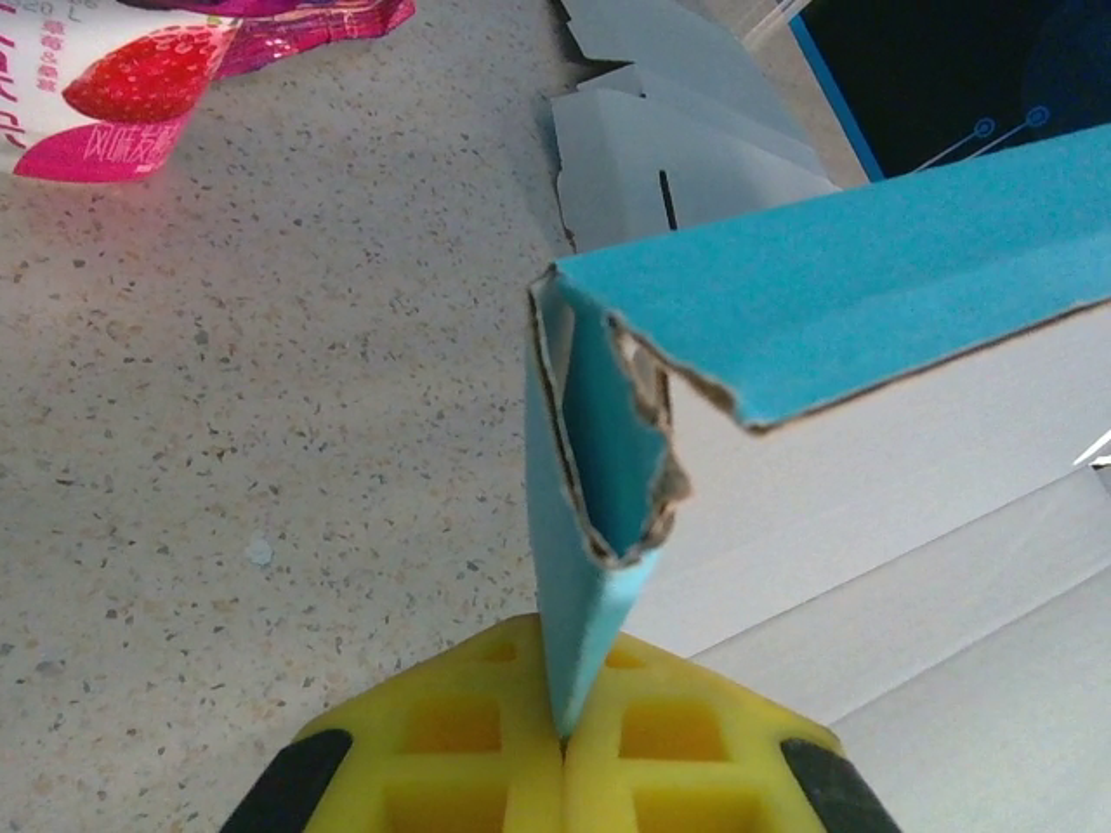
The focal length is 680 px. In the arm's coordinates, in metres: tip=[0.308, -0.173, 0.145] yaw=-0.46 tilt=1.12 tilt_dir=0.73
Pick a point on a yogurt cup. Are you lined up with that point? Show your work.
Yogurt cup: pixel (106, 78)
Where the gripper would land if lowered straight down: (276, 726)
Offset right in the picture ≈ -0.090 m
Offset up in the picture ≈ 0.141 m
Picture right, in the arm's axes = (cos(yaw), sin(yaw)) = (cos(-0.46), sin(-0.46)) = (0.896, -0.444)
Picture up, in the arm's axes = (-sin(yaw), cos(yaw)) = (0.444, 0.896)
Move = offset right × picture right + offset up × picture up = -0.090 × (0.896, -0.444) + 0.141 × (0.444, 0.896) = (-0.018, 0.166) m
New position = tip + move = (0.308, -0.173) + (-0.018, 0.166) = (0.290, -0.007) m
Distance to move = √((-0.018)² + 0.166²) = 0.167 m
Lined up (within 0.02 m)? 0.167 ≥ 0.02, so no
